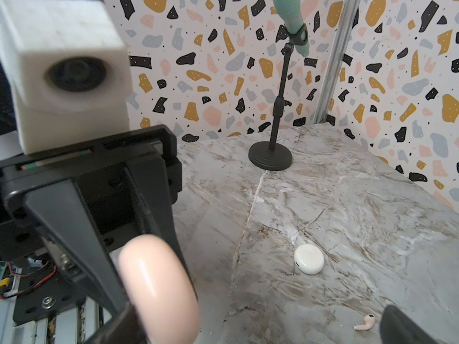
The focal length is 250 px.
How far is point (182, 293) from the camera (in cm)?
9.9
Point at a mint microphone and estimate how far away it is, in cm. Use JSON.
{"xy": [288, 13], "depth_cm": 42.5}
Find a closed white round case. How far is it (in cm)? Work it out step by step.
Pixel: (309, 259)
Edges: (294, 259), (324, 259)
Size in pixels = 324 - 294 = 30 px
Actual size: about 5.0 cm
Distance from the camera = focal length * actual size / size in pixels = 250 * 5.0 / 30 = 41.7 cm
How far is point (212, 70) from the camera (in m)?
0.66
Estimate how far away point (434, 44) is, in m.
0.59
